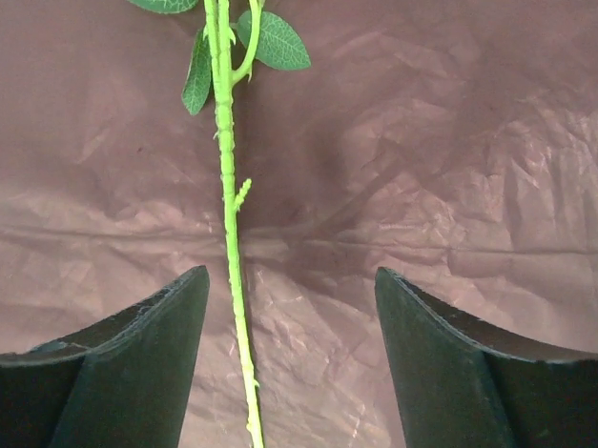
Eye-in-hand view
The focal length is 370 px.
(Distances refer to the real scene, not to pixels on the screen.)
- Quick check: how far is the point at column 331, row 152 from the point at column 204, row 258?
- About 77 millimetres
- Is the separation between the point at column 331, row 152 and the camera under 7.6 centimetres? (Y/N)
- N
